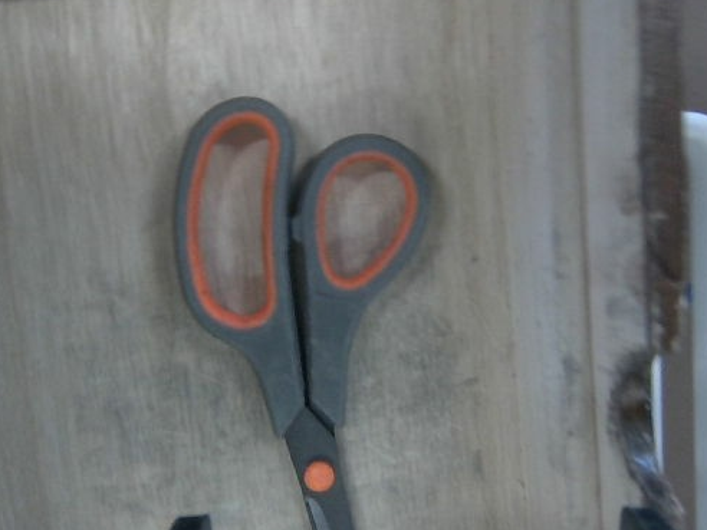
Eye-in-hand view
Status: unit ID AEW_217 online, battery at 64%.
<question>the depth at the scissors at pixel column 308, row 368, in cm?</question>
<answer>From the viewpoint of this photo, the scissors at pixel column 308, row 368 is 21.8 cm away.</answer>
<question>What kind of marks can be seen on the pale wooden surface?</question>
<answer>It has faint wood grain with some dark, smudgy patches.</answer>
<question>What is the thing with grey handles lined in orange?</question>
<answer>Scissors</answer>
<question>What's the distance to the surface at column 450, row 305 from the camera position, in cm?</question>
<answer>The depth of the surface at column 450, row 305 is 22.2 cm.</answer>
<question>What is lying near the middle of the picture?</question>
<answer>A pair of scissors</answer>
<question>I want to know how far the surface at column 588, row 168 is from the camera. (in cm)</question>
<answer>Looking through the camera, the surface at column 588, row 168 is about 18.8 cm away.</answer>
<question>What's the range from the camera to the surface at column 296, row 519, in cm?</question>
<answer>The range from the camera to the surface at column 296, row 519 is 22.3 cm.</answer>
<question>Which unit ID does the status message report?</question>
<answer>The status message reports unit ID AEW_217.</answer>
